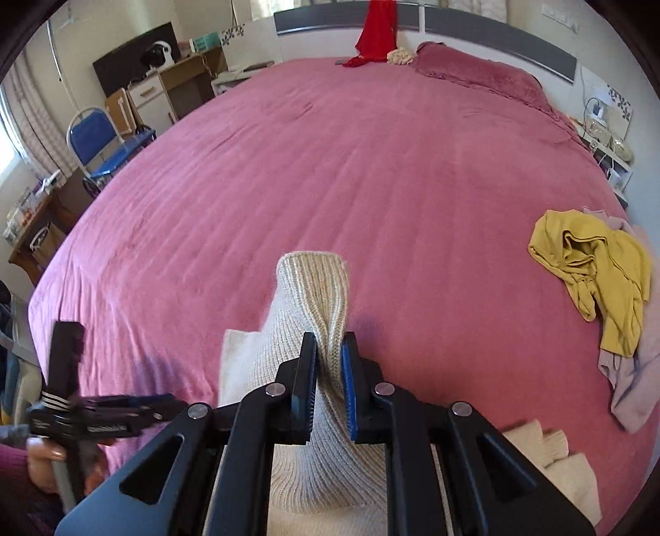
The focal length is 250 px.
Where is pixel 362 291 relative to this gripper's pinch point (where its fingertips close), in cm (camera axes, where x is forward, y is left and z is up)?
(15.3, -4.1, 1.7)

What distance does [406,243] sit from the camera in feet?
1.02

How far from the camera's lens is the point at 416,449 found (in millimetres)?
50

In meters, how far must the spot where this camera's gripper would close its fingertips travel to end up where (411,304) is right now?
0.17

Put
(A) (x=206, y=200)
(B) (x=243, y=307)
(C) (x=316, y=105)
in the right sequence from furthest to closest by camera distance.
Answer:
(C) (x=316, y=105) > (A) (x=206, y=200) > (B) (x=243, y=307)

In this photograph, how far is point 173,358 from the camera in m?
0.26

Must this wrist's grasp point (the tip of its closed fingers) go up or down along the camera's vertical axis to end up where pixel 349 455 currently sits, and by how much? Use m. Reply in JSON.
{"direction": "down", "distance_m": 0.053}

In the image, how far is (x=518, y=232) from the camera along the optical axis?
0.30 meters

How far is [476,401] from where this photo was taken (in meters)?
0.20

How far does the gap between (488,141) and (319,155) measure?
0.41 metres

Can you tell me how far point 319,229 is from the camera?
0.34 m

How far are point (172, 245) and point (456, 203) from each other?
46.2 cm

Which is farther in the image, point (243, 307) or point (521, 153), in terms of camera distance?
point (521, 153)

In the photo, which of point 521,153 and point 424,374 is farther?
point 521,153

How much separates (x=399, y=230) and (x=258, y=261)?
0.19 m

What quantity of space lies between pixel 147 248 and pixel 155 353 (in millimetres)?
210

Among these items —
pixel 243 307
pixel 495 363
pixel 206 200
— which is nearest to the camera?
pixel 495 363

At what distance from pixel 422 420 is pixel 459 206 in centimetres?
36.0

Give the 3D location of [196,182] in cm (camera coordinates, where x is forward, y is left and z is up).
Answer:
(45.8, 27.2, 19.4)

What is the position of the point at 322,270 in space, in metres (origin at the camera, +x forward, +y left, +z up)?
(0.137, 0.002, 0.002)

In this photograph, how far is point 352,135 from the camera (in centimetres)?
48.0

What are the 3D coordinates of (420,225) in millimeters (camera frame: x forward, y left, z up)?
(324, -130, 66)

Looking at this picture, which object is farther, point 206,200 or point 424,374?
point 206,200

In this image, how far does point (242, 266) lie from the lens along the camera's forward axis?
0.32 meters

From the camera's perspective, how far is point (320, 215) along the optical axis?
1.159 ft

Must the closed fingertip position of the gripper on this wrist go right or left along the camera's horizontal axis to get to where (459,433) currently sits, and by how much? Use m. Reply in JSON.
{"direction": "right", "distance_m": 0.037}

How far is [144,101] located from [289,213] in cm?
182.5
